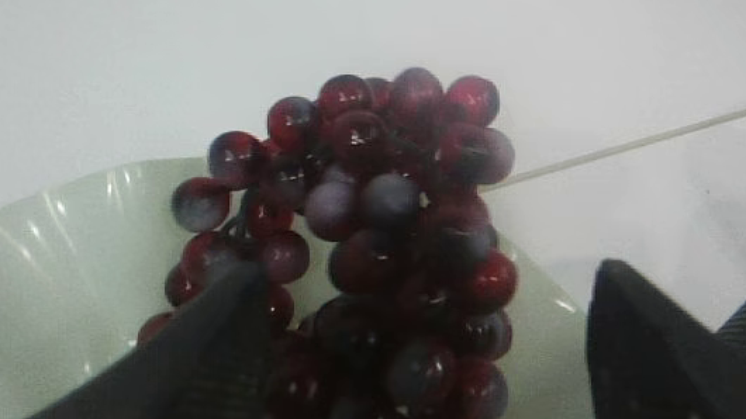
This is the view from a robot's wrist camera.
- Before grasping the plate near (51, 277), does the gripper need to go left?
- Yes
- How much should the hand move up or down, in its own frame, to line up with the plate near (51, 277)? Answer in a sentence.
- The TCP, moving up or down in the end effector's frame to center on the plate near (51, 277), needs to go 1.9 in down.
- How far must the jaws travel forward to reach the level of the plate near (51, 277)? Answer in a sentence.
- Ignoring sideways offset, the plate near (51, 277) is ahead of the fingertips along the approach axis by 3.3 in.
